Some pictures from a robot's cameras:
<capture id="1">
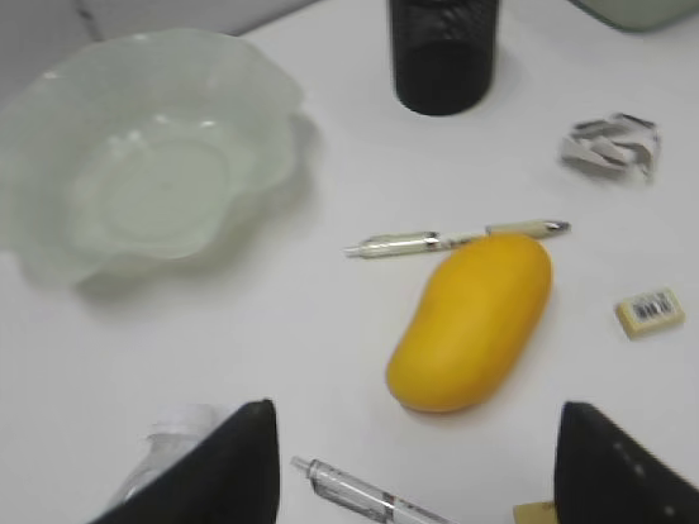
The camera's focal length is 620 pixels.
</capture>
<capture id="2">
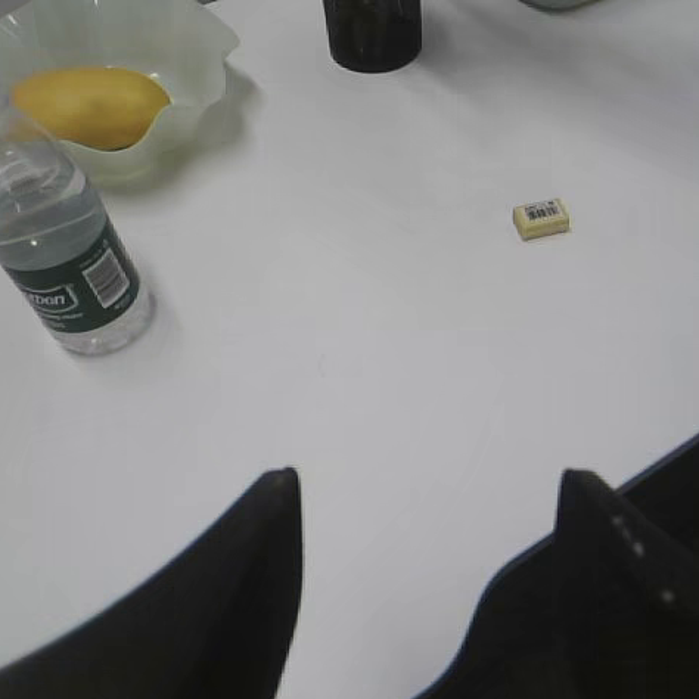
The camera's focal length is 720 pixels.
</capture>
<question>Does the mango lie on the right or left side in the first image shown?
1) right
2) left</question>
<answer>1</answer>
